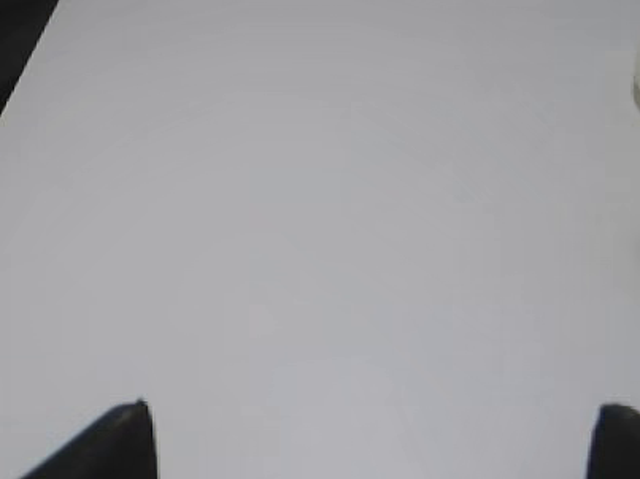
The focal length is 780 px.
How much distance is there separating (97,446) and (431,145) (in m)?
0.40

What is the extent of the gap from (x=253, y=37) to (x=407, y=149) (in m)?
0.17

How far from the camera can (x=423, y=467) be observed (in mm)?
345

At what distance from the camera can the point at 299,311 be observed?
0.41 m

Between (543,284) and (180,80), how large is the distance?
0.29 meters

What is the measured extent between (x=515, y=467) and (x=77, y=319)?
9.36 inches

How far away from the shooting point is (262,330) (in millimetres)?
403

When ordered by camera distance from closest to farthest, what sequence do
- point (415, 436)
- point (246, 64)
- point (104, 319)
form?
1. point (415, 436)
2. point (104, 319)
3. point (246, 64)

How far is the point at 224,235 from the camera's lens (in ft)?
1.48

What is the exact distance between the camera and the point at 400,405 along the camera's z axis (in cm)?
36.6

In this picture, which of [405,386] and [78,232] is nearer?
[405,386]

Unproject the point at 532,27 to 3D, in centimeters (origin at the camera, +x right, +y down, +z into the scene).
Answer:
(14.8, -14.7, 54.2)

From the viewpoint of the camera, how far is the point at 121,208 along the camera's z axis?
18.60 inches

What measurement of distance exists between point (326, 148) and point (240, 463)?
0.21 meters

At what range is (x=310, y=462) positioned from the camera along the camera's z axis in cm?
35.3

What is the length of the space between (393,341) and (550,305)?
83mm

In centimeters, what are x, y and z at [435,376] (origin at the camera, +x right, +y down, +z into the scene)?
(5.6, 6.7, 37.4)

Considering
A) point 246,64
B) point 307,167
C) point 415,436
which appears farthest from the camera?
point 246,64

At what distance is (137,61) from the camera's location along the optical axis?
568 mm

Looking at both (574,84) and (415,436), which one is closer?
(415,436)

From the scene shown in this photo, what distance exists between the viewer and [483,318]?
0.39 m

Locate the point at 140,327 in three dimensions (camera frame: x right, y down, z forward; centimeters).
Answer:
(-9.4, 4.6, 41.4)

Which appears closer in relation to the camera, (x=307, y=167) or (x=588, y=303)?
(x=588, y=303)
